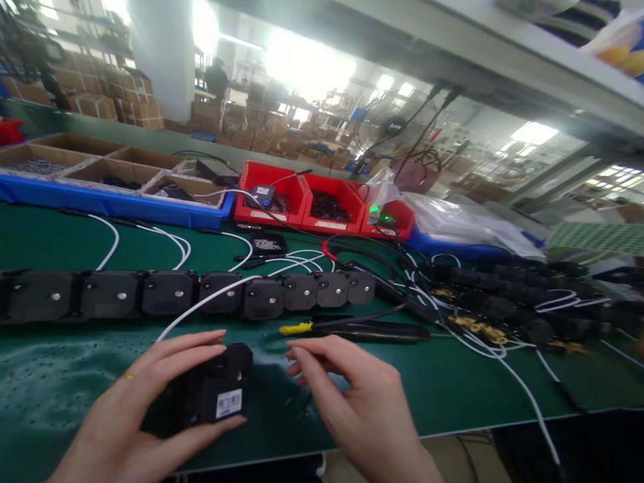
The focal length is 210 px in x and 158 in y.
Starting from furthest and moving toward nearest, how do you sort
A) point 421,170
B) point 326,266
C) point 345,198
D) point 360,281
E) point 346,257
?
1. point 421,170
2. point 345,198
3. point 346,257
4. point 326,266
5. point 360,281

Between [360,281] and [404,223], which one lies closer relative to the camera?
[360,281]

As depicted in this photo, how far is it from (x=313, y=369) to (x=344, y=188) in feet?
1.912

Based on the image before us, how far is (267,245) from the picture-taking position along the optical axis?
17.32 inches

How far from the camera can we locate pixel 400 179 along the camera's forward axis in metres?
1.125

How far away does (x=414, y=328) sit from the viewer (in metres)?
0.372

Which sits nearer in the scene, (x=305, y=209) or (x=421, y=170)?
(x=305, y=209)

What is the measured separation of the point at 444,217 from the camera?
2.014 feet

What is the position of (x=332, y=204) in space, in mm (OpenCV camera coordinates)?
(24, -138, 622)

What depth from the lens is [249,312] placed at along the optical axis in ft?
0.818

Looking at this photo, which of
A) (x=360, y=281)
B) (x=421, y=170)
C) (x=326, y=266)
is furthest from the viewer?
(x=421, y=170)

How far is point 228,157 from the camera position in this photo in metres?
1.161

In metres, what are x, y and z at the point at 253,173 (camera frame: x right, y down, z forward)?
(-0.185, -0.245, 0.554)

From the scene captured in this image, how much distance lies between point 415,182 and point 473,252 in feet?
1.717

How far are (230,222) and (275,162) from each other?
65.9 cm

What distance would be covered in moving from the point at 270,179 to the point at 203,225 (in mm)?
271

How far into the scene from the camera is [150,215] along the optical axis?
1.162 feet

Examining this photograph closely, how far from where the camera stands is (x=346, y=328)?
1.064 feet

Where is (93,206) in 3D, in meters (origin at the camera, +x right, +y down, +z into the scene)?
(-0.399, -0.082, 0.305)

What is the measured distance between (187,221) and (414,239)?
0.580 m

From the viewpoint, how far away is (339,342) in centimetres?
19.1

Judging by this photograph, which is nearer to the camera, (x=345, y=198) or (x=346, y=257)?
(x=346, y=257)

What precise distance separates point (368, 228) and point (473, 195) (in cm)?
89.3
